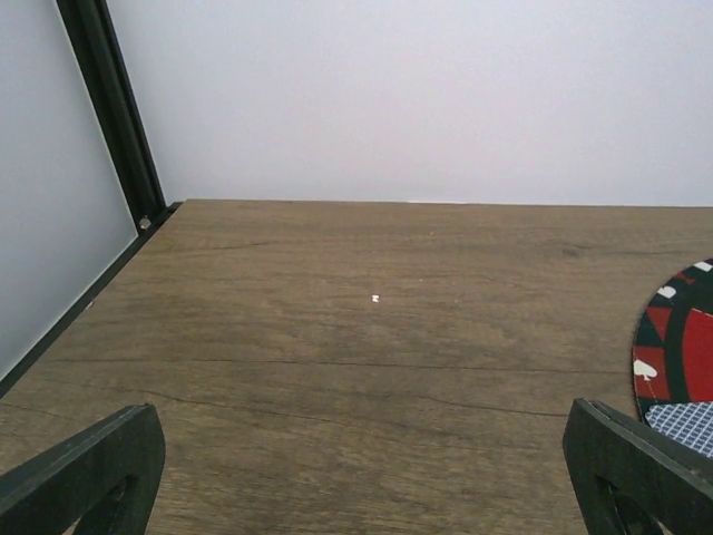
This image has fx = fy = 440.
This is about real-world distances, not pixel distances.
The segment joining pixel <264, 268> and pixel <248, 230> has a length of 7 centimetres.
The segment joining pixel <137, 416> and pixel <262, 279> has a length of 26 centimetres.
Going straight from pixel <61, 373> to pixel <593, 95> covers 48 centimetres.
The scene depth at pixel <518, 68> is 39 centimetres.
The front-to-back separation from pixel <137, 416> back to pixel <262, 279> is 26 centimetres.
